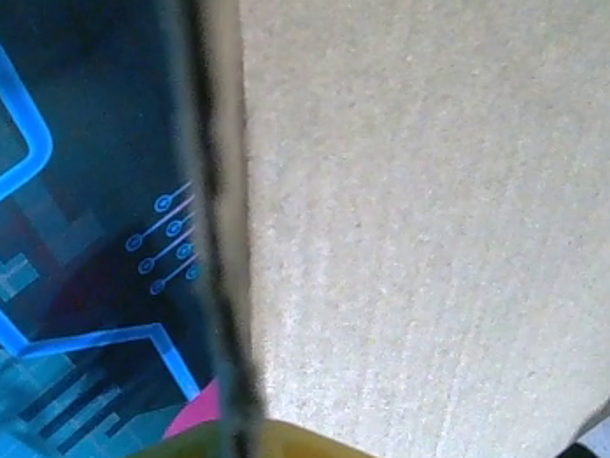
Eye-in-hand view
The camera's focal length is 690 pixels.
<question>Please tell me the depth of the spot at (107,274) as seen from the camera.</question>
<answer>~59.0 cm</answer>
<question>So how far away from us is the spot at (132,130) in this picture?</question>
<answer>~52.0 cm</answer>
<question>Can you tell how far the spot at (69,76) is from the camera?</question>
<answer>~45.2 cm</answer>
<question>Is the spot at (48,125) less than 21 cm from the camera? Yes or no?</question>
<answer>no</answer>
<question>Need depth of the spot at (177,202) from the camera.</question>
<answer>~60.4 cm</answer>
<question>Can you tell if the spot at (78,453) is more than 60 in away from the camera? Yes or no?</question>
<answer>no</answer>
